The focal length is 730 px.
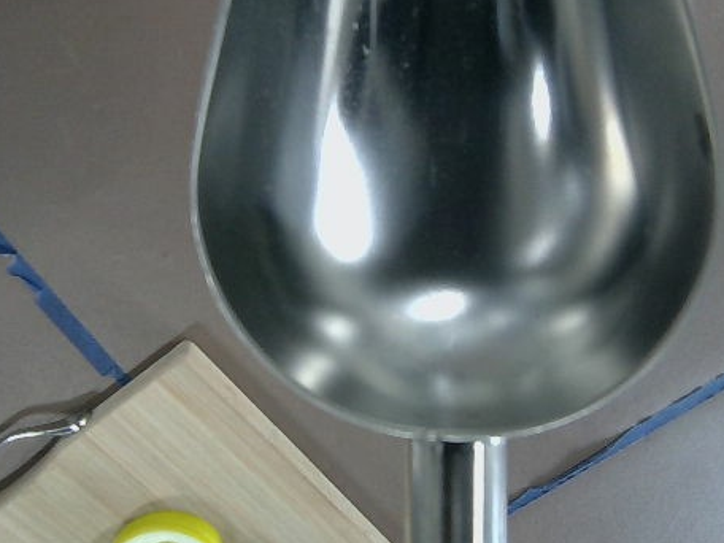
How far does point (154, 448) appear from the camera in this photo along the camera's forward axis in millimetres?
369

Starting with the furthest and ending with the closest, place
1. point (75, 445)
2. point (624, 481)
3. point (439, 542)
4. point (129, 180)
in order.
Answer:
1. point (624, 481)
2. point (75, 445)
3. point (129, 180)
4. point (439, 542)

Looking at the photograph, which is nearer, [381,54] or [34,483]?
[381,54]

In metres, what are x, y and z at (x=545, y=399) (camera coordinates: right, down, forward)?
(0.029, 0.020, 0.114)

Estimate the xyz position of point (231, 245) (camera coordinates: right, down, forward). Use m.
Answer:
(-0.022, -0.004, 0.125)

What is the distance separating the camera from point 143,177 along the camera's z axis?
1.110 ft

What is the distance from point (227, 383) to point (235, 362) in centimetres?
1.1

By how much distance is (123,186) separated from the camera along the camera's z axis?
339mm

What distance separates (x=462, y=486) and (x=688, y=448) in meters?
0.366

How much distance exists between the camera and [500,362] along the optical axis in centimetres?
11.4

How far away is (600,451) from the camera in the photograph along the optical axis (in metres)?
0.418

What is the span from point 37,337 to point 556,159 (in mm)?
309

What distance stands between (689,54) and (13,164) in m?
0.288

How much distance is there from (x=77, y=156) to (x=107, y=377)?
11.1 cm

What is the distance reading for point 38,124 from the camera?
32.6 cm

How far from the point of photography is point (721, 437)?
0.424m

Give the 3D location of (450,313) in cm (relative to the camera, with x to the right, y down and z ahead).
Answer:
(1.4, 0.7, 11.6)

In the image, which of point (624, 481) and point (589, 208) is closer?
point (589, 208)

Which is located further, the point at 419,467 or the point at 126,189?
the point at 126,189

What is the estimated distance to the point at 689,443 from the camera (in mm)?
423

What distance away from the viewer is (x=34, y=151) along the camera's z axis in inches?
12.97

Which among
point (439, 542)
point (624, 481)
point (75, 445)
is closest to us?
point (439, 542)

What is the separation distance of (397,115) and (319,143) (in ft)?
0.044
